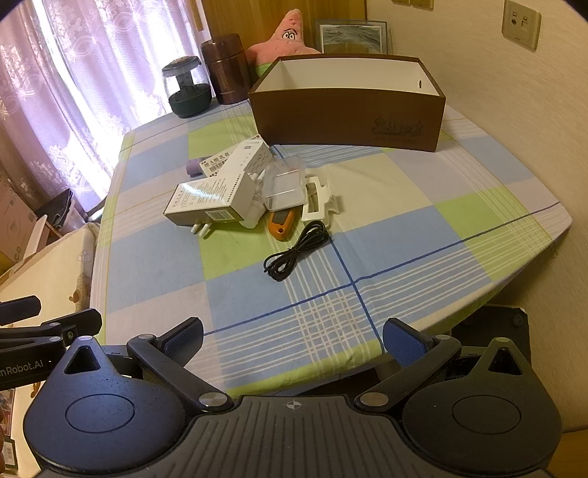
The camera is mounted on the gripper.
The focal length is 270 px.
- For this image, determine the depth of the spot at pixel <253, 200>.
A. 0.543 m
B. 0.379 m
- B
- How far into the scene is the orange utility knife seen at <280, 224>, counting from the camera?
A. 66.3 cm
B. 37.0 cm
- B
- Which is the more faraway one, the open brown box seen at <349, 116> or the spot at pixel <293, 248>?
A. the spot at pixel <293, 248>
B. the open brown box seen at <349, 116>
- B
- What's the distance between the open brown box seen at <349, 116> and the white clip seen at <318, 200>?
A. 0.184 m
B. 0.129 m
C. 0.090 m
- A
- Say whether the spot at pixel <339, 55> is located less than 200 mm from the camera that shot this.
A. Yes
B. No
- B
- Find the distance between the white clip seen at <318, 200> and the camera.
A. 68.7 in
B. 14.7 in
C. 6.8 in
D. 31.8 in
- B
